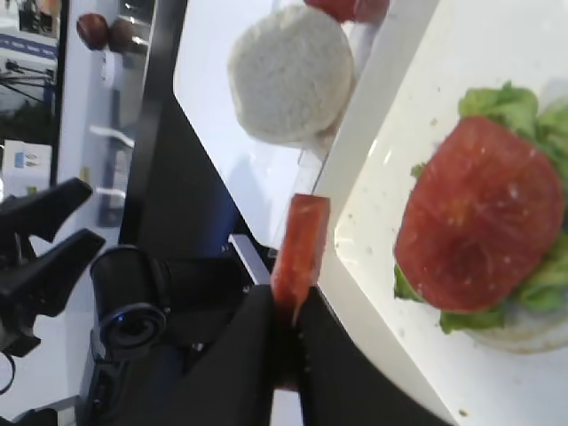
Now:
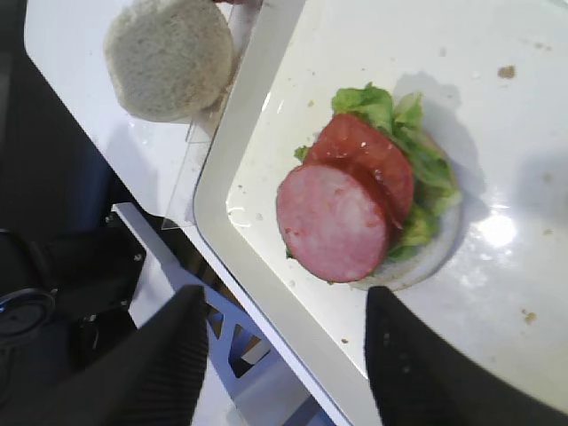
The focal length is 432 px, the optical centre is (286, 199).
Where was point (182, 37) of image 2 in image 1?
[302, 57]
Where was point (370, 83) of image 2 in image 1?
[509, 82]
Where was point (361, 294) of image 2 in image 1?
[488, 353]
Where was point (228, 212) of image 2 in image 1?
[336, 244]
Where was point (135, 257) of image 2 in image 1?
[244, 289]
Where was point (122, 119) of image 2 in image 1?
[245, 152]
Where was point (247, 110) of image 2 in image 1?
[362, 132]
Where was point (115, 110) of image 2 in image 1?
[242, 143]
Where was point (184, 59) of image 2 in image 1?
[302, 79]
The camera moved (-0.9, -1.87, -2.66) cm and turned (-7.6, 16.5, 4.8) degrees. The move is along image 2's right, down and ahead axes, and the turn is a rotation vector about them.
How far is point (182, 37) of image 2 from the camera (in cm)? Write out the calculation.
Match in image 1: (302, 57)
Lens distortion: small
With the camera's turn undone = (302, 57) rotated by (7.6, -16.5, -4.8) degrees = (157, -12)
Disparity in y = -12 − 37 = -49 px
Pixels from centre = -12 − 199 = -211 px
Depth = (focal length × move down − pixels from centre × move ahead) / disparity = (432 × (-1.87) − (-211) × (-2.66)) / (-49) = (-807.84 − 561.26) / (-49) = -1369.1 / (-49) = 27.9 cm
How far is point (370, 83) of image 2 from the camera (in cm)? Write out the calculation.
Match in image 1: (509, 82)
Lens distortion: small
With the camera's turn undone = (509, 82) rotated by (7.6, -16.5, -4.8) degrees = (363, 20)
Disparity in y = 20 − 83 = -63 px
Pixels from centre = 20 − 199 = -179 px
Depth = (focal length × move down − pixels from centre × move ahead) / disparity = (432 × (-1.87) − (-179) × (-2.66)) / (-63) = (-807.84 − 476.14) / (-63) = -1283.98 / (-63) = 20.4 cm
